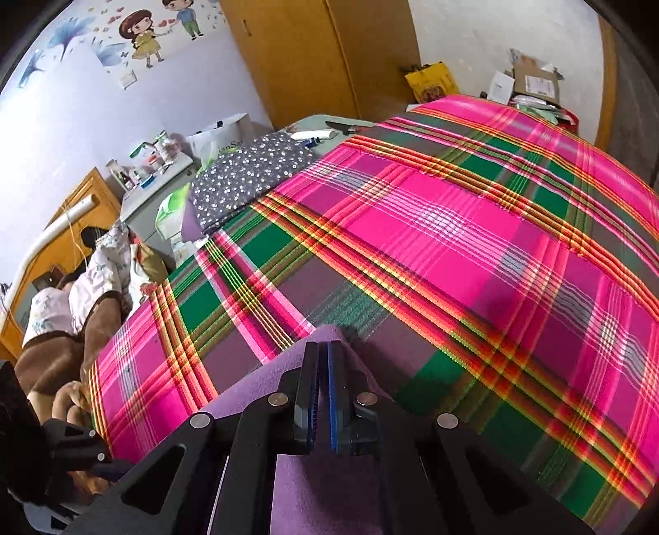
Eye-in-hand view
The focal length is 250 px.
depth at the surface at (120, 341): 19.7 cm
the surface at (446, 373) camera range: 11.6 cm
est. distance the surface at (437, 172) to the surface at (170, 405): 29.5 cm
